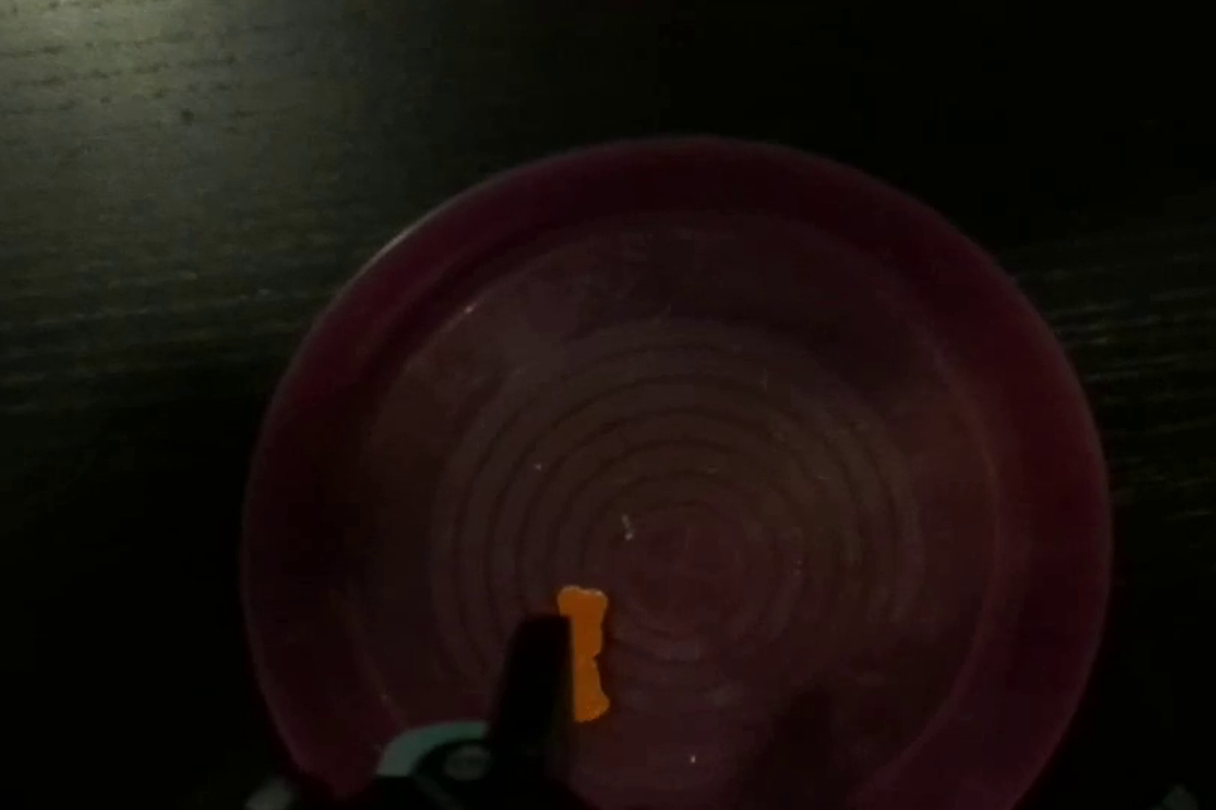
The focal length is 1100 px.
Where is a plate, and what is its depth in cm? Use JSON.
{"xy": [1043, 448], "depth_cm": 23.9}
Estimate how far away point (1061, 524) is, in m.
0.242
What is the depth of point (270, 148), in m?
0.225
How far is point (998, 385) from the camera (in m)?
0.239
